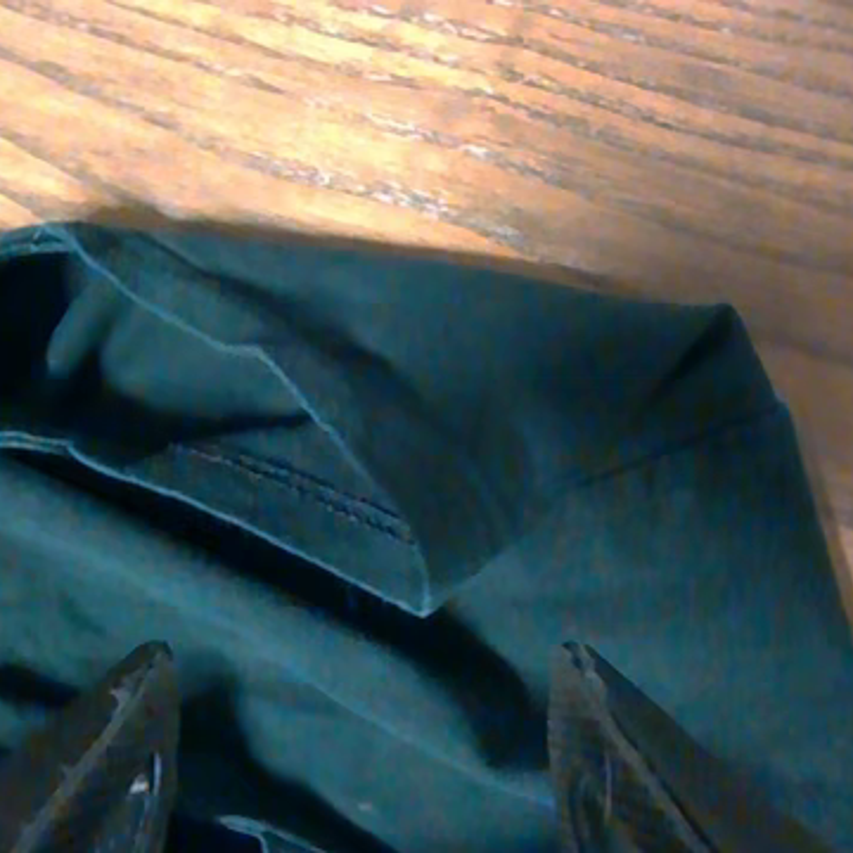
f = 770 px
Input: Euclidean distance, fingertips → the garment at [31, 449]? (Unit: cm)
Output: about 9.4 cm
